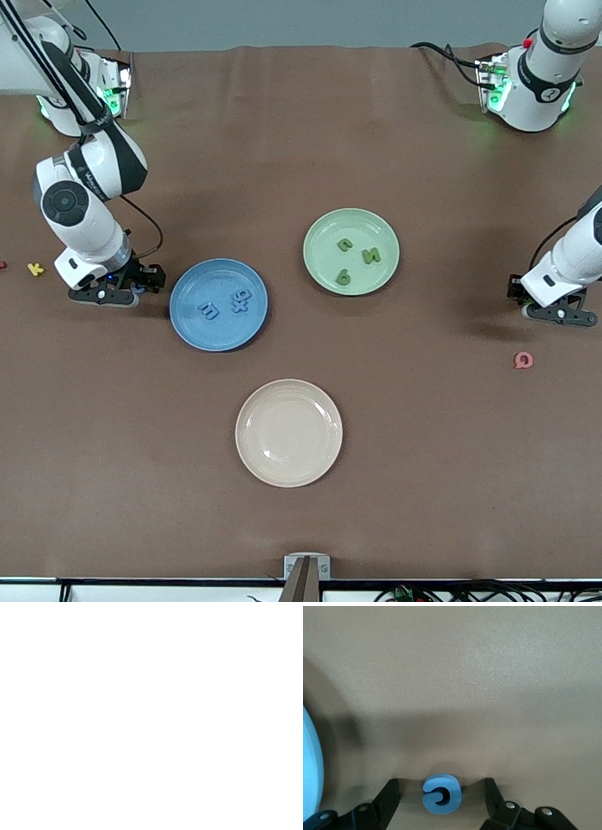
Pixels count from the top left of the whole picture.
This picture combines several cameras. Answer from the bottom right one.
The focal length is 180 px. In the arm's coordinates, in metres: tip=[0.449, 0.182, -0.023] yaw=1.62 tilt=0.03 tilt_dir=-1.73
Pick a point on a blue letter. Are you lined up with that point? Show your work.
Blue letter: pixel (441, 793)
Where the gripper would land: (441, 784)
Error right in the image ≈ 0.002 m
Error up in the image ≈ 0.003 m
Image right, in the arm's axes = (cos(yaw), sin(yaw)) = (cos(1.62), sin(1.62)) = (-0.049, 0.999)
Image up, in the arm's axes = (-sin(yaw), cos(yaw)) = (-0.999, -0.049)
Move = error right × image right + error up × image up = 0.002 × (-0.049, 0.999) + 0.003 × (-0.999, -0.049) = (-0.003, 0.002) m
Target = tip + move = (0.449, 0.182) + (-0.003, 0.002) = (0.446, 0.184) m
Length of the move = √((-0.003)² + 0.002²) = 0.004 m
Lined up (within 0.02 m)? 0.004 < 0.02, so yes
